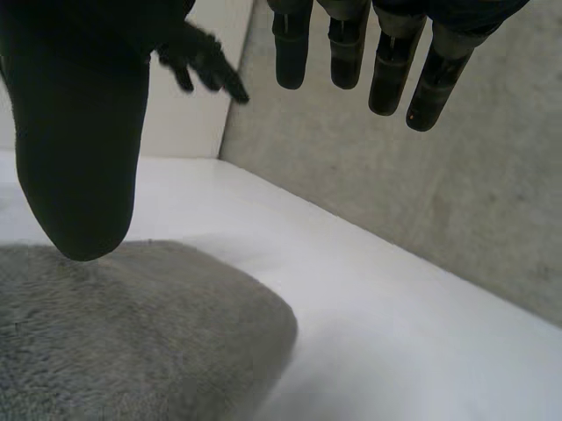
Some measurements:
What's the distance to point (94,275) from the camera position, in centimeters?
31.3
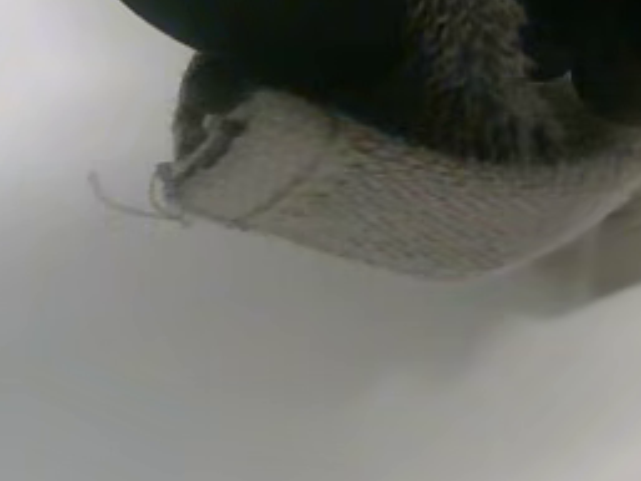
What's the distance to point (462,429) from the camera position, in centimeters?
26.6
